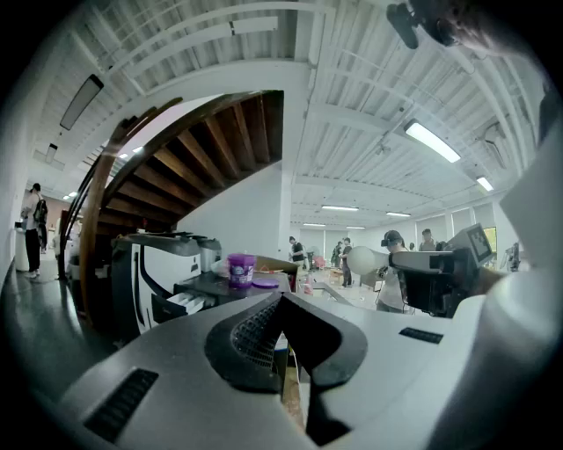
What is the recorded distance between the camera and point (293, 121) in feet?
3.96

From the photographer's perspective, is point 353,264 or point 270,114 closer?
point 353,264

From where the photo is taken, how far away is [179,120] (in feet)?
2.66

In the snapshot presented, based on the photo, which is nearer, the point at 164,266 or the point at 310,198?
the point at 164,266

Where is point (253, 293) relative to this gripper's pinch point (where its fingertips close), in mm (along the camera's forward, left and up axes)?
(501, 137, -281)

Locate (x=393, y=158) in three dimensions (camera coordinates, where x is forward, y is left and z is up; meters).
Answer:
(1.773, -2.013, 1.207)

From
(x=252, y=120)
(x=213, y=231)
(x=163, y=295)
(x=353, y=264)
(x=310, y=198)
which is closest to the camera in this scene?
(x=353, y=264)

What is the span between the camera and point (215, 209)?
1.99 meters

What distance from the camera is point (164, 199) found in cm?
147.0

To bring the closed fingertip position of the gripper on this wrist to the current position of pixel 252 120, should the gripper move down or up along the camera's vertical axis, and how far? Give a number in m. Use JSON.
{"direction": "up", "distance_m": 1.228}

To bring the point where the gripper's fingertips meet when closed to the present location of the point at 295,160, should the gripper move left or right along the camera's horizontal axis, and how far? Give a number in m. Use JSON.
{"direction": "right", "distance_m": 0.230}

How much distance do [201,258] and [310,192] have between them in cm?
296.3

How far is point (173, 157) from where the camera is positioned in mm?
1070

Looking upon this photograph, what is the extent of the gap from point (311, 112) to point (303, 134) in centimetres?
32.2

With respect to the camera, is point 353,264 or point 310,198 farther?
point 310,198

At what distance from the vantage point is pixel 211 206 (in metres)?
1.99

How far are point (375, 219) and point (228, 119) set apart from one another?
541.0 cm

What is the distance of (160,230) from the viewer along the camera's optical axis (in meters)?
1.80

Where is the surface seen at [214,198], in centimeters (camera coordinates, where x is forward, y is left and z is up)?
(200.8, 106.5, 46.3)

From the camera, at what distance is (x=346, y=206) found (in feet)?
12.89

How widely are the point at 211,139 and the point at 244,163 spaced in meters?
0.75

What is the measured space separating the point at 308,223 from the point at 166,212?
3884 millimetres

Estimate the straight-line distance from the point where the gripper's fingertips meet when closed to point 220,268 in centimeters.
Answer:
85.5

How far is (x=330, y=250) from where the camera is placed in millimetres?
4626

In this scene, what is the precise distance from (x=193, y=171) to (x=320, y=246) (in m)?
4.29

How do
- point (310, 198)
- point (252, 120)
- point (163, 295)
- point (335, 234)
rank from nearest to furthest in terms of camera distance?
point (163, 295) < point (252, 120) < point (310, 198) < point (335, 234)

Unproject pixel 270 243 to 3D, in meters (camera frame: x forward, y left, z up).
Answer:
(2.009, 0.142, -0.251)
